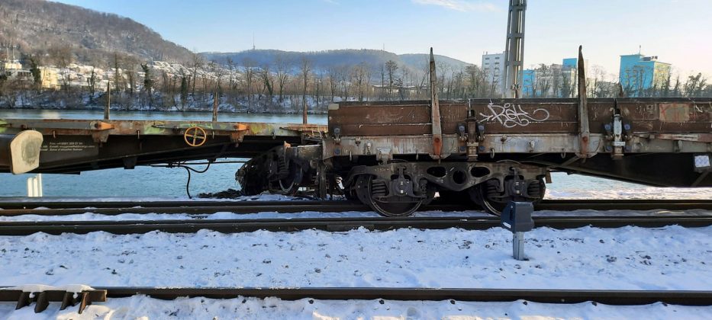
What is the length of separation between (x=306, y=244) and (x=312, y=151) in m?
3.08

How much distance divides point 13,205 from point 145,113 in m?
51.8

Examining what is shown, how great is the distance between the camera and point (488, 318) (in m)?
4.23

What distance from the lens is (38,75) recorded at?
177 ft

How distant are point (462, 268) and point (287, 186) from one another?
249 inches

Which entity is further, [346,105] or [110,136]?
[110,136]

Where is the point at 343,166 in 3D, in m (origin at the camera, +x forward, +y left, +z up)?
(8.96, 0.25, -0.13)

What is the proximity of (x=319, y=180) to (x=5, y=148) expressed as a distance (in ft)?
17.0

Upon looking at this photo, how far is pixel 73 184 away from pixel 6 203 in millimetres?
12177

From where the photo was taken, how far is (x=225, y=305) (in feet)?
14.4

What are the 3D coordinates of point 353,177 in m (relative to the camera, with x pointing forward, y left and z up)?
(8.77, 0.04, -0.34)

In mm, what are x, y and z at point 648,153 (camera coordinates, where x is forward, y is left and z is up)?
(8281, -5244, 116)

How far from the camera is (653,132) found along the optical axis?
7957mm

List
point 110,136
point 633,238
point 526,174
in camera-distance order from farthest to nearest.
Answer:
1. point 110,136
2. point 526,174
3. point 633,238

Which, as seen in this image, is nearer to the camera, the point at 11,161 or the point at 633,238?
the point at 11,161

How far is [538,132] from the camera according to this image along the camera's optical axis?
7938mm

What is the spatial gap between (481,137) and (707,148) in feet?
13.3

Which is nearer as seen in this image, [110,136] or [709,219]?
[709,219]

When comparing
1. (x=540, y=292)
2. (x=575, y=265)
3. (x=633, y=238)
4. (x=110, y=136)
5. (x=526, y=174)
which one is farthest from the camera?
(x=110, y=136)

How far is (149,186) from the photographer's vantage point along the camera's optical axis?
20281 mm

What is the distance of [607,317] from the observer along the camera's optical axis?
14.0 feet

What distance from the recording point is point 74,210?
28.0ft

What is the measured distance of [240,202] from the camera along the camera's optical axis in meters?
9.56
